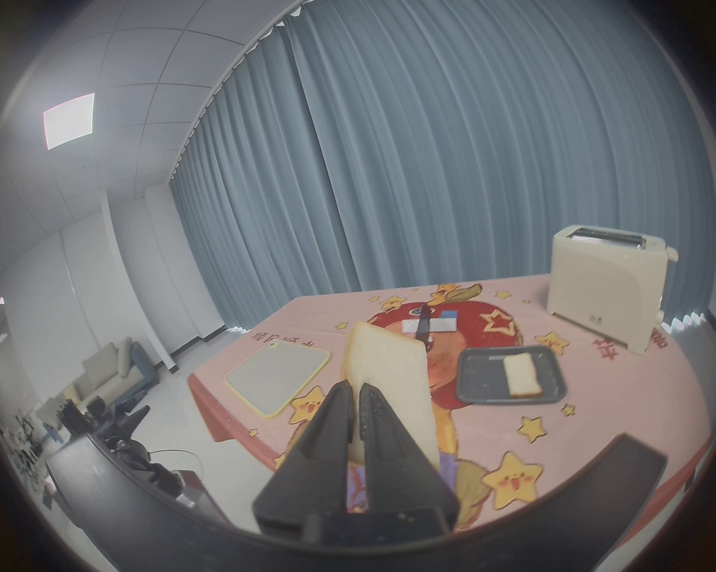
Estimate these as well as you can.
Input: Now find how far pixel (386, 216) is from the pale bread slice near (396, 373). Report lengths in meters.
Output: Around 1.090 meters.
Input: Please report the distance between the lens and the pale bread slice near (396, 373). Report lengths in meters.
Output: I'd estimate 0.097 meters.
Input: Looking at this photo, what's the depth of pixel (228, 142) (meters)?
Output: Estimated at 1.356 meters.
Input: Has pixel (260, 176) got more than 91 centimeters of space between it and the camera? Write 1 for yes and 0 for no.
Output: 1
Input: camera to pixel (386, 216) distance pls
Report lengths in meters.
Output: That's 1.078 meters.
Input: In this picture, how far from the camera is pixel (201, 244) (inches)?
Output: Looks like 90.7 inches.
